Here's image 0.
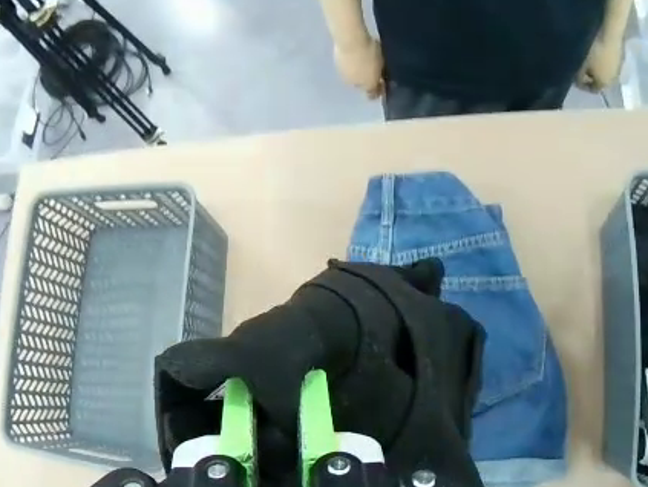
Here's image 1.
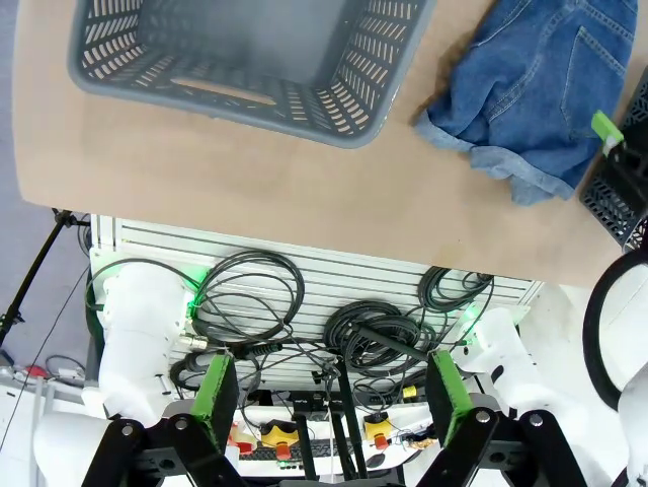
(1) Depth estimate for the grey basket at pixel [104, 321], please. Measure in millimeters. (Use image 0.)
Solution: ~672mm
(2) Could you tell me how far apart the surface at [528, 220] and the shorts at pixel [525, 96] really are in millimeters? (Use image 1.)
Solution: ~235mm
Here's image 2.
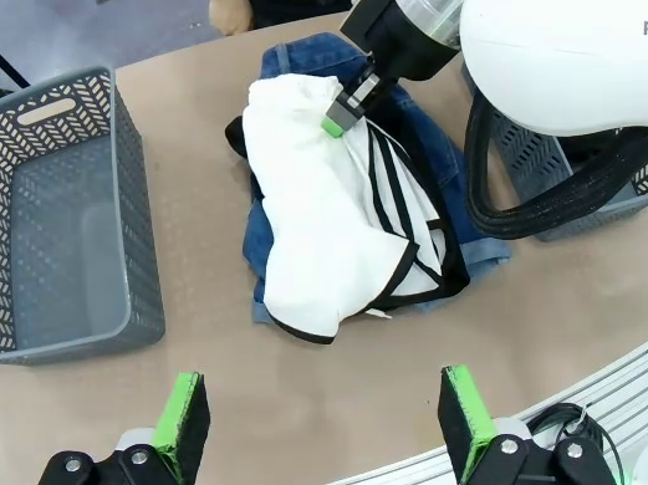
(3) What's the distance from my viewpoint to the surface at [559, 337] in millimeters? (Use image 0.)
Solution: ~573mm
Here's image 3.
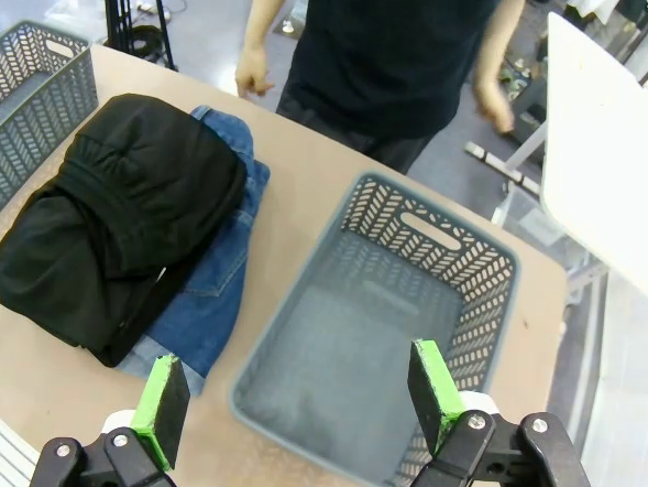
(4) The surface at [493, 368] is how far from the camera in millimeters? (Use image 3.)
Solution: ~370mm
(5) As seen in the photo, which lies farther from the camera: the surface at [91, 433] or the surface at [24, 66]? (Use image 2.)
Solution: The surface at [24, 66]
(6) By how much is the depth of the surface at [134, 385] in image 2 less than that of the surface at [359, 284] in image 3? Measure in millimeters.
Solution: 68mm
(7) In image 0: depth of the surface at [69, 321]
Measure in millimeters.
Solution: ~661mm
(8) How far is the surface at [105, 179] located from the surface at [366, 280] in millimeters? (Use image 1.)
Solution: ~517mm
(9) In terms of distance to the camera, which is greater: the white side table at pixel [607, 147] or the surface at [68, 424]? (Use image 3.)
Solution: The white side table at pixel [607, 147]
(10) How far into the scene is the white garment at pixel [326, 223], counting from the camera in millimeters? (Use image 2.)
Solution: ~407mm
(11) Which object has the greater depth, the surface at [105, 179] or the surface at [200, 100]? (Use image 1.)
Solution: The surface at [105, 179]
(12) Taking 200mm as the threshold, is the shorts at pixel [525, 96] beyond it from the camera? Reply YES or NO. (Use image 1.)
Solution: YES
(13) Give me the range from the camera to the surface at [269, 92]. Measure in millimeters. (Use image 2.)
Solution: ~441mm
